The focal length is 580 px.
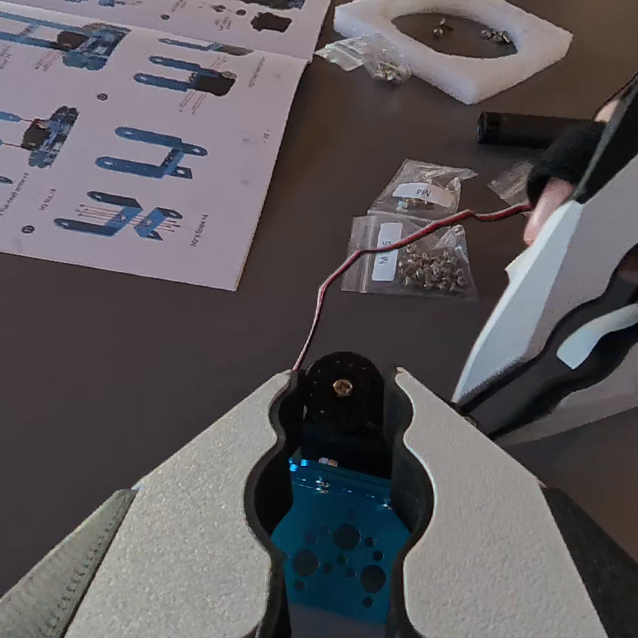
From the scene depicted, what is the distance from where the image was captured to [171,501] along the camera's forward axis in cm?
9.0

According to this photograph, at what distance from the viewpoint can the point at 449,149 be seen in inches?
13.53

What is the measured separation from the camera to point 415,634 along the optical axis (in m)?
0.064

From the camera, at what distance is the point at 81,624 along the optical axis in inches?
2.67

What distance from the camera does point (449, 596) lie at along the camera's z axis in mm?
69

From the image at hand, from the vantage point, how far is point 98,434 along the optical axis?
7.82 inches

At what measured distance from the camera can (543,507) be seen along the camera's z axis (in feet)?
0.277

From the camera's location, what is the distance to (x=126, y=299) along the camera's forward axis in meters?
0.245

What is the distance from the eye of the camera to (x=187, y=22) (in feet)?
1.349
